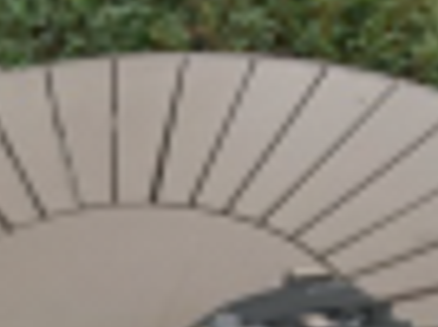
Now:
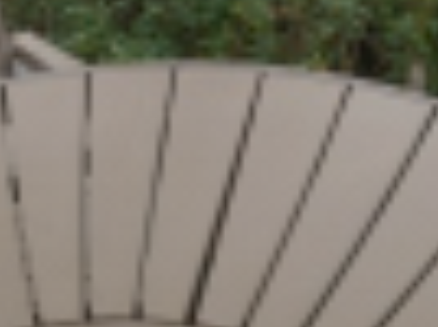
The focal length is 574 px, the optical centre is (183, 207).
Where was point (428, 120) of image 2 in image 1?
[317, 78]
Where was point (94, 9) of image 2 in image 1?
[21, 44]
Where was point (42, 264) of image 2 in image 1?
[39, 185]
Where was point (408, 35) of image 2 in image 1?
[315, 41]
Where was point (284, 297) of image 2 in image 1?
[218, 186]
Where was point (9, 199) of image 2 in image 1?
[4, 151]
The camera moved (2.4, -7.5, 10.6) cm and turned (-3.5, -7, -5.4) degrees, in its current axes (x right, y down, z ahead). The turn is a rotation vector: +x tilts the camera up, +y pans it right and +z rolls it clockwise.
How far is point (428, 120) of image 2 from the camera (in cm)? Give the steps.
Same point in image 1: (317, 78)
Lens distortion: too large to triangulate
Estimated depth ≈ 40.3 cm
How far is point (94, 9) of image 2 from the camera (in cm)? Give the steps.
Same point in image 1: (21, 44)
Lens distortion: too large to triangulate
Estimated depth ≈ 219.6 cm
